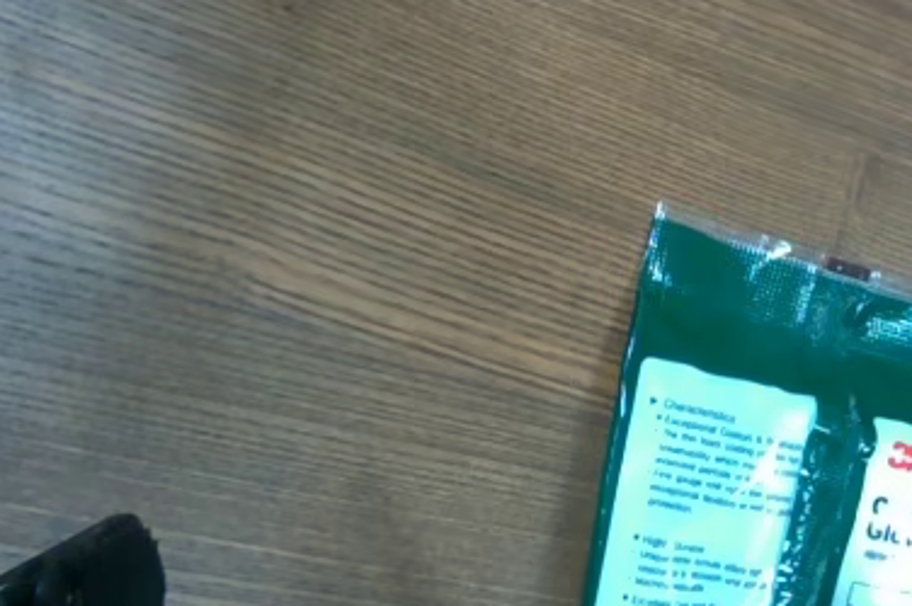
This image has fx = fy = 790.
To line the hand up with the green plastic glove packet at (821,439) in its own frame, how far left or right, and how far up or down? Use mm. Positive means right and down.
[70, 64]
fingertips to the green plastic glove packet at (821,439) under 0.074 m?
no
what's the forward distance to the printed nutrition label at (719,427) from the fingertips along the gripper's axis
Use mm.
103
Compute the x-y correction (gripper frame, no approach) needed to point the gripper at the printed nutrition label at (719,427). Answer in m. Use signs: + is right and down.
[0.040, 0.057]
